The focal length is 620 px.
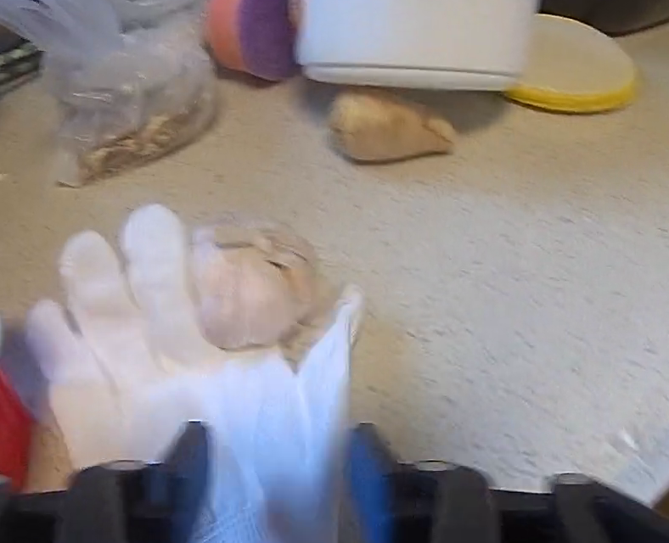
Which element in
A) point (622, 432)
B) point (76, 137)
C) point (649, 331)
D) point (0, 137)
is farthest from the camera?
point (0, 137)

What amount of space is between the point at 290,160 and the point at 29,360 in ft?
0.518

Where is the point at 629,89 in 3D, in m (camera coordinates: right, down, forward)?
(0.177, -0.108, 0.338)

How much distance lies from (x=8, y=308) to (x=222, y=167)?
0.411 ft

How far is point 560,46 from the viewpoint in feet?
1.184

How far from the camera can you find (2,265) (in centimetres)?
27.2

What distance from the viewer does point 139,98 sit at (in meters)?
0.292

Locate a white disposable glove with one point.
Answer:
[203, 383]

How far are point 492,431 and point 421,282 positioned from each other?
0.071 m

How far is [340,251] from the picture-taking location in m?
0.268

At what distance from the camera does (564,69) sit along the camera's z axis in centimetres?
34.4

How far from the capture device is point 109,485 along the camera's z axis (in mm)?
85

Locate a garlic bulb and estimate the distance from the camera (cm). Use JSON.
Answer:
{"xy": [254, 282], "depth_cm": 21.2}

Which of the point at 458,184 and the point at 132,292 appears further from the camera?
the point at 458,184

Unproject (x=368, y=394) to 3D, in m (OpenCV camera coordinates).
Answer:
(0.012, 0.043, 0.219)

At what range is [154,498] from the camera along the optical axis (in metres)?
0.092

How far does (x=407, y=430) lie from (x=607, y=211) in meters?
0.151

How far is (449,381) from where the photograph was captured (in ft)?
0.724

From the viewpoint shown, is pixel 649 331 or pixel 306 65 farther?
pixel 306 65
